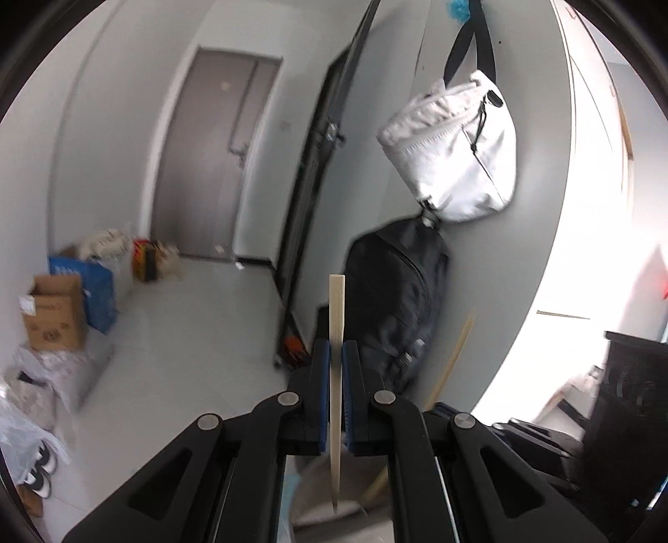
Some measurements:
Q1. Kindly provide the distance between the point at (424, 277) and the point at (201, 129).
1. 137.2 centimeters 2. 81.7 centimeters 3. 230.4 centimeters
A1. 3. 230.4 centimeters

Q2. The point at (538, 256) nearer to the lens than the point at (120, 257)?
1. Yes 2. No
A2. 1. Yes

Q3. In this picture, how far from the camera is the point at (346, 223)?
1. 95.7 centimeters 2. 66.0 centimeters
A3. 1. 95.7 centimeters

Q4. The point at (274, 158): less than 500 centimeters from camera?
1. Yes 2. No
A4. 1. Yes

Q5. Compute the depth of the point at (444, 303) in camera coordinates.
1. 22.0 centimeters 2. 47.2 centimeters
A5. 2. 47.2 centimeters

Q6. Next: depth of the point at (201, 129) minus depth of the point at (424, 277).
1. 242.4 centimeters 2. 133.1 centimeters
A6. 2. 133.1 centimeters

